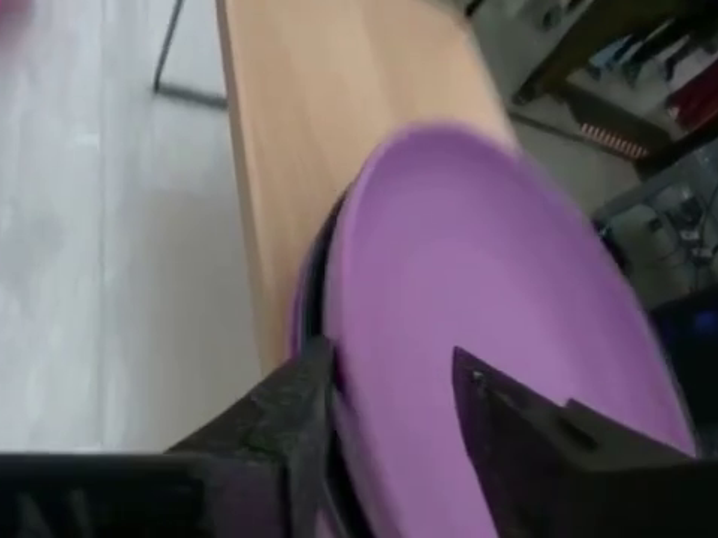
* **the spot at pixel (x=646, y=235) distance from lens:** 2.4 m.
* **depth at the spot at pixel (x=290, y=153):** 0.2 m.
* **depth of the spot at pixel (x=648, y=198):** 2.4 m.
